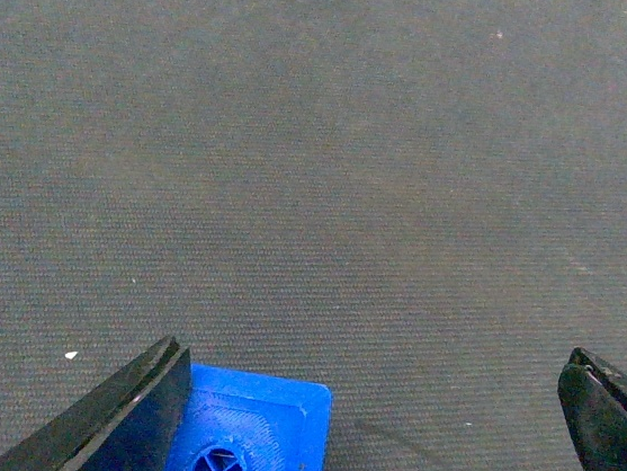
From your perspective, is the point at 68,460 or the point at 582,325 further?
the point at 582,325

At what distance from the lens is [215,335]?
179 mm

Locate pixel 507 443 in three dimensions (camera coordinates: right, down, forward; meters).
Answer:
(0.073, 0.079, 0.166)

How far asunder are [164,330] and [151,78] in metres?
0.131

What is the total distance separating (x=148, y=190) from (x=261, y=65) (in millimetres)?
92

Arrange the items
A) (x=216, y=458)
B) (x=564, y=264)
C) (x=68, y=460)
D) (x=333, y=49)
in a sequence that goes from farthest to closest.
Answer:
1. (x=333, y=49)
2. (x=564, y=264)
3. (x=216, y=458)
4. (x=68, y=460)

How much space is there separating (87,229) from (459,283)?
160 millimetres

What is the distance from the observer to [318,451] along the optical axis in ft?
0.321

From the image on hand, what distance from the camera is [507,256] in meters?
0.201

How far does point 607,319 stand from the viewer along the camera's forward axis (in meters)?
0.190

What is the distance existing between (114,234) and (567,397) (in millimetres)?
175

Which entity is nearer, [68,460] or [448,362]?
[68,460]

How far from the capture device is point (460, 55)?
0.843 feet

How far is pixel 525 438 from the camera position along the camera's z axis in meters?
0.167

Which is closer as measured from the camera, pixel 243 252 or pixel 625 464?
pixel 625 464

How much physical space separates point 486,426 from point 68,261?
0.178 metres

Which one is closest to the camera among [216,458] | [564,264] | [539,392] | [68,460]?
[68,460]

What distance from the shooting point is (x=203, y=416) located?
99 mm

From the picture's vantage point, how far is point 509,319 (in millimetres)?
188

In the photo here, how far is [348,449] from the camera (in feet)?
0.535

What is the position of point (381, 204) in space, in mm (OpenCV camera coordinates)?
(31, -14, 209)

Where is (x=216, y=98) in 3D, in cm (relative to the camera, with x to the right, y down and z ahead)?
(-4.8, -6.9, 23.1)

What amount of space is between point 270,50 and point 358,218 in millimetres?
111
